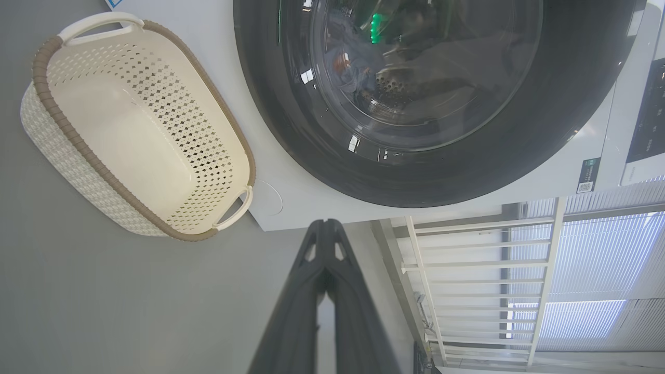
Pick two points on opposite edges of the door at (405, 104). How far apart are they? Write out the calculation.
Actual size ≈ 44.4 cm
Opposite edges: (255, 104), (600, 104)
Size in the image = 600 - 255 = 345 px
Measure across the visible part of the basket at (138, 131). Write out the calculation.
Actual size ≈ 29.1 cm
Opposite edges: (62, 30), (215, 233)
Size in the image = √((215 - 62)² + (233 - 30)²) = 254 px
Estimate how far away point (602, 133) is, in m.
0.33
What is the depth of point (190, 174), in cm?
50.7
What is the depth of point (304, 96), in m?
0.38
